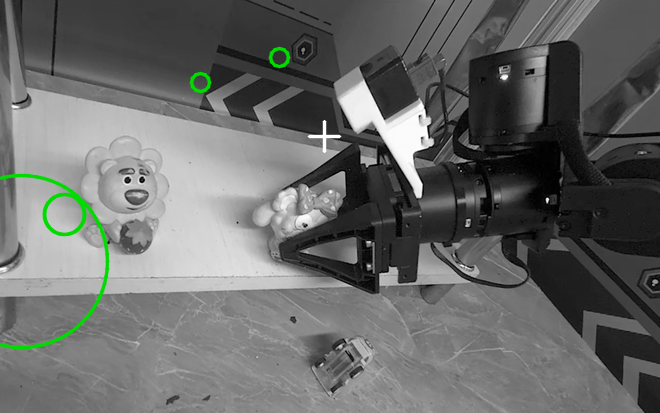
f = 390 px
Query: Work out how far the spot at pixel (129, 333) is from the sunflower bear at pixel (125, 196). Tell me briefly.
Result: About 11.3 cm, straight-line.
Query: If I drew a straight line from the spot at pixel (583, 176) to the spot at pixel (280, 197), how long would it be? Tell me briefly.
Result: Roughly 20.2 cm in a straight line.
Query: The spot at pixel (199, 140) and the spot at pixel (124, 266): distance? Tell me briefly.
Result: Around 18.1 cm, point to point.
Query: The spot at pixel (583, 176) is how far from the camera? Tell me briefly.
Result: Maybe 29.0 cm.
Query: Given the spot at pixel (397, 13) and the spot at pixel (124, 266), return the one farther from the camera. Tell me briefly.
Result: The spot at pixel (397, 13) is deeper.
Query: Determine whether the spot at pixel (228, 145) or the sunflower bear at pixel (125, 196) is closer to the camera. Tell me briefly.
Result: The sunflower bear at pixel (125, 196) sits closer.
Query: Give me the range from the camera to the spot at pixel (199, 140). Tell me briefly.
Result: The depth is 39.7 cm.
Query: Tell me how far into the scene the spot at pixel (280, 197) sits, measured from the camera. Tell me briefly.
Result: Looks like 29.6 cm.
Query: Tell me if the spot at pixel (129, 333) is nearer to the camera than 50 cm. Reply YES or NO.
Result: YES.
